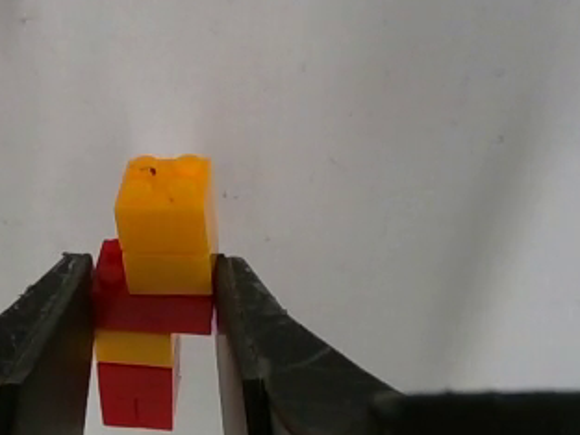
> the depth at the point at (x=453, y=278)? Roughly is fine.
about 0.21 metres
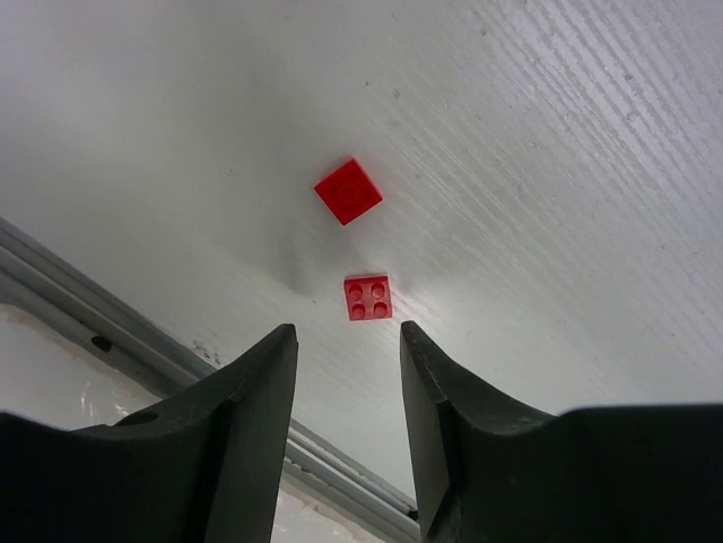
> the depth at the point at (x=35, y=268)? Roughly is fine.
about 0.17 metres
